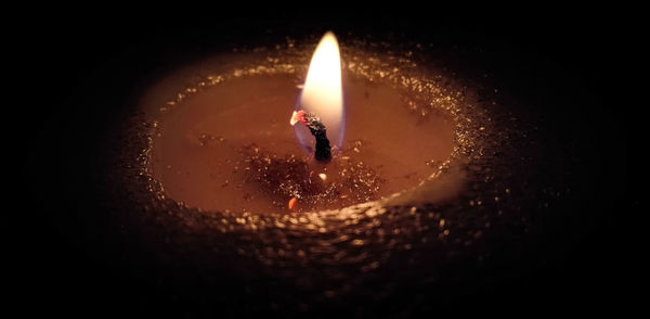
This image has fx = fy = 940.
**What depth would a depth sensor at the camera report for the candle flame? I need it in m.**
0.154 metres

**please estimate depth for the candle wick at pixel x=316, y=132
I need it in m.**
0.144 metres

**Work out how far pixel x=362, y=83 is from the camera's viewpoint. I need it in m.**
0.165 metres

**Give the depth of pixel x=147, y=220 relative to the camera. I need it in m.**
0.127 metres

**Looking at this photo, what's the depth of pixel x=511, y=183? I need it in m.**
0.131 metres

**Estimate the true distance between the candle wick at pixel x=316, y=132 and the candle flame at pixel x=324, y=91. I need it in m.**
0.012 metres

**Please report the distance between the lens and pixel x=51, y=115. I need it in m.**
0.150 metres

